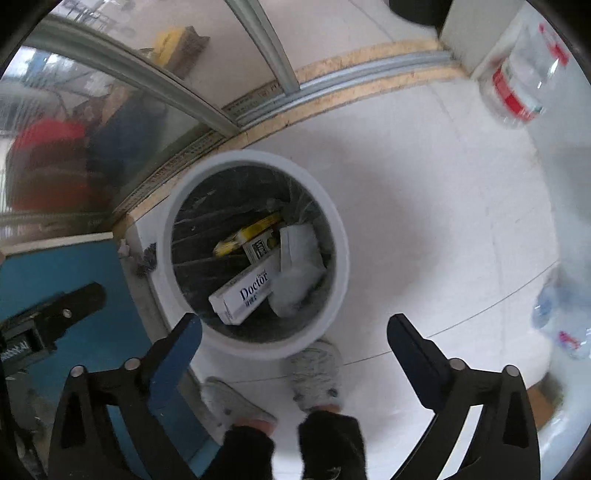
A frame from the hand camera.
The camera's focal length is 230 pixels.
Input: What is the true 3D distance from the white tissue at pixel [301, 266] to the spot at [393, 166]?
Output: 302 mm
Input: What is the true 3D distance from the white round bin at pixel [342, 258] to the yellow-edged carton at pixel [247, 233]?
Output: 153 mm
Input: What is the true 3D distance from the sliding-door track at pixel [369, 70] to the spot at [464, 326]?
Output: 679 mm
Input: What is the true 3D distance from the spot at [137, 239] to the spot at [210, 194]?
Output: 502 mm
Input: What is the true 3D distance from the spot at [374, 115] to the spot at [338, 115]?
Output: 83 mm
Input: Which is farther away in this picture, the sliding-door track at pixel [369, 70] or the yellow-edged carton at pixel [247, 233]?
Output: Looks like the sliding-door track.
